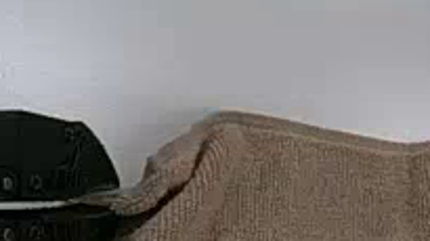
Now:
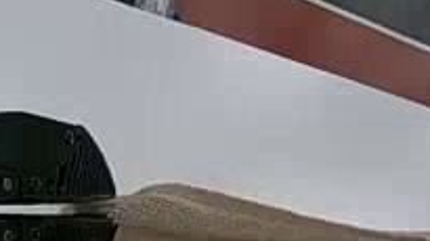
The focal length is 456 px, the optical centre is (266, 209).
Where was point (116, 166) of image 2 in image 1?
[30, 95]
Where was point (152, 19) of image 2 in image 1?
out of view
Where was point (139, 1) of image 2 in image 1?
out of view
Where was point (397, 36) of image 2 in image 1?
out of view
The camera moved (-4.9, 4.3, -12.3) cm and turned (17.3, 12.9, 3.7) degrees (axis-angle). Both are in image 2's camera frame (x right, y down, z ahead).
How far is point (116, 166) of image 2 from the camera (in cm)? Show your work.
Same point in image 1: (30, 95)
Lens distortion: small
Corrected for the turn = (30, 95) rotated by (-17.3, -12.9, -3.7) degrees = (-115, 250)
Disparity in x = -115 - 116 = -231 px
Pixels from centre = -115 - 266 = -381 px
Depth = (focal length × move right - pixels from centre × move ahead) / disparity = (456 × (-4.9) - (-381) × (-12.3)) / (-231) = (-2234.4 - 4686.3) / (-231) = -6920.7 / (-231) = 30.0 cm
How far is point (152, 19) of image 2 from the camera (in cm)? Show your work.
Same point in image 1: out of view, so can't triangulate
Depth ≈ 41.9 cm
